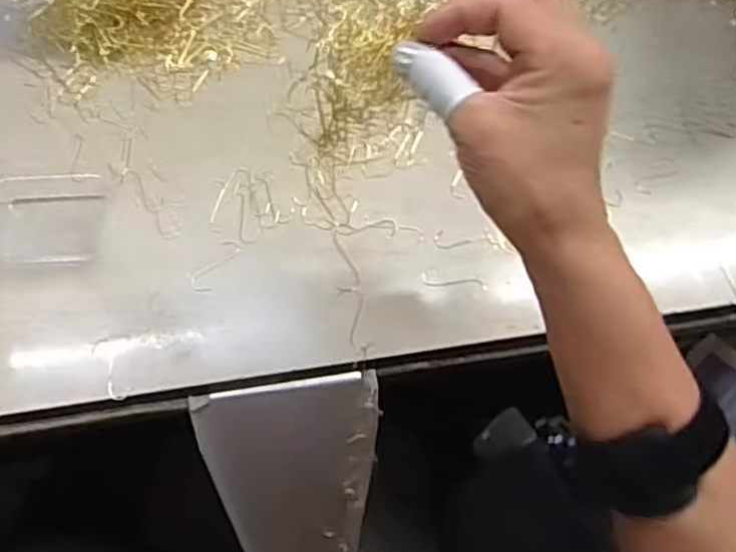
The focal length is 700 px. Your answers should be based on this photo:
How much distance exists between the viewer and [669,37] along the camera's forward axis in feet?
1.884

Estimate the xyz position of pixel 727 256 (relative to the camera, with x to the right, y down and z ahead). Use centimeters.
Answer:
(23.9, -1.6, 49.1)

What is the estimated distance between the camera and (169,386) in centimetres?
43.8

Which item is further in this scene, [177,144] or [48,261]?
[177,144]

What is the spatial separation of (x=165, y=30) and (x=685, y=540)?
481mm

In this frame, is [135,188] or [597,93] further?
[135,188]

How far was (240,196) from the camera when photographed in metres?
0.490

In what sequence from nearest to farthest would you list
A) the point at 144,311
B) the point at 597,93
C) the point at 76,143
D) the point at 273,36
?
the point at 597,93 → the point at 144,311 → the point at 76,143 → the point at 273,36

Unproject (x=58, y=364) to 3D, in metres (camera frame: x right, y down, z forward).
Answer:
(-0.194, 0.053, 0.433)

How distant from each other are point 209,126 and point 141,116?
53 mm

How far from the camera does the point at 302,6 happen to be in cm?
56.8

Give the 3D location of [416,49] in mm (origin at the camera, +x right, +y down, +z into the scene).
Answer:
(21, -102, 305)

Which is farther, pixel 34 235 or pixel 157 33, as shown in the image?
pixel 157 33

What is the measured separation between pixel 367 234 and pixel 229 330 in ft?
0.381

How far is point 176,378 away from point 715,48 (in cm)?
49.1

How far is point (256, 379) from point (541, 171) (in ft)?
0.788

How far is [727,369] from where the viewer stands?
80.1 centimetres

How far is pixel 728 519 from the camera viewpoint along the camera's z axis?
32.0 cm

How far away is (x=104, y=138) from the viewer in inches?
19.81

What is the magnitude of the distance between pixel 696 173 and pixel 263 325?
0.334 meters

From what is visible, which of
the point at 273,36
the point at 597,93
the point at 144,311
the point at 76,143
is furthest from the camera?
the point at 273,36

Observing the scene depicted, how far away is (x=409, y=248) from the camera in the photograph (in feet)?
1.607

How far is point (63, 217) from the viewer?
0.471m
